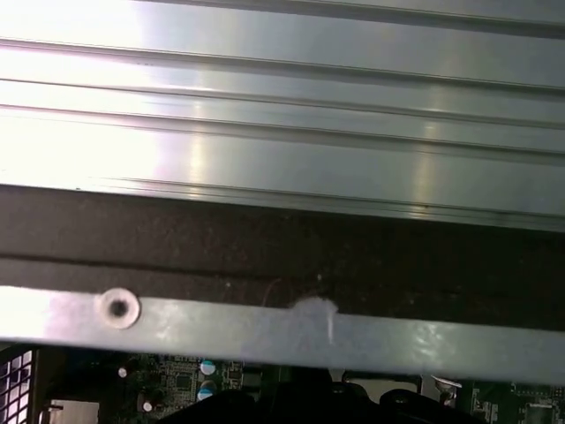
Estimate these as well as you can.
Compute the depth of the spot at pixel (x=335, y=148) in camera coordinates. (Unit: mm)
Approximately 222 mm.

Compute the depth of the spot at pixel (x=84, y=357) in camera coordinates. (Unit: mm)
Approximately 181 mm.

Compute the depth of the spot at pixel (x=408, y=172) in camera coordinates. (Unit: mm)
Approximately 222 mm.

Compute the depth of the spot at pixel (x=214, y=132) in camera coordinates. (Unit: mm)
Approximately 221 mm.

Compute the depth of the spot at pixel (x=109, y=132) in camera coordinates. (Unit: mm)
Approximately 220 mm.

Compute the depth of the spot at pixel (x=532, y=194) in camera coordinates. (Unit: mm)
Approximately 221 mm.

